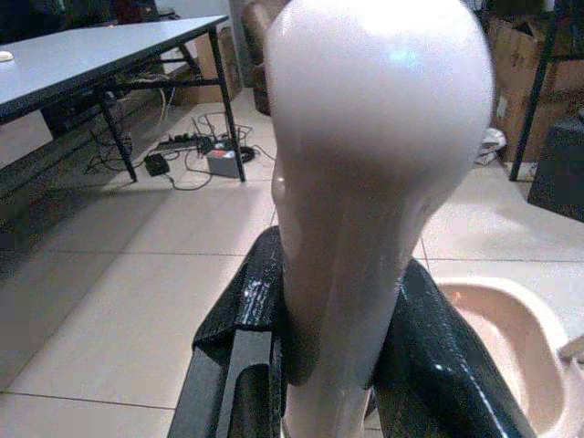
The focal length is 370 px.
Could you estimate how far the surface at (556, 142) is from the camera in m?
1.107 m
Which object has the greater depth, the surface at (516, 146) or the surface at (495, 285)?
The surface at (516, 146)
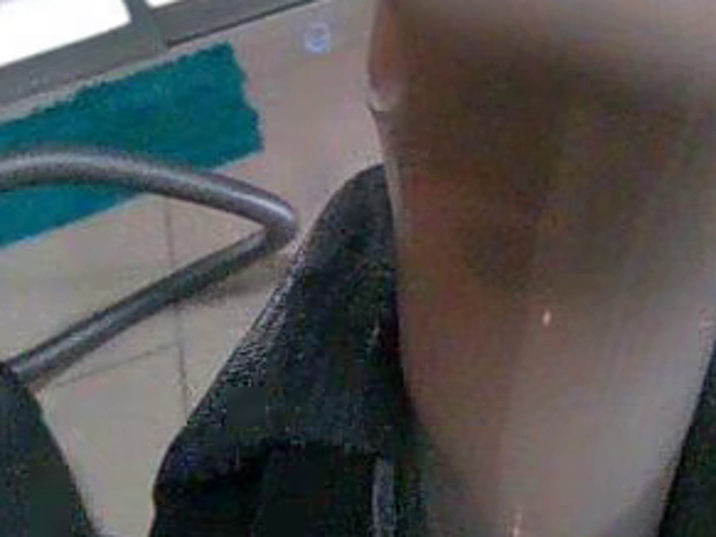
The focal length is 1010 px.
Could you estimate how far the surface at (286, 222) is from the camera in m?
1.062 m
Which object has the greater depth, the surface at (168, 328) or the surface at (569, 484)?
The surface at (168, 328)
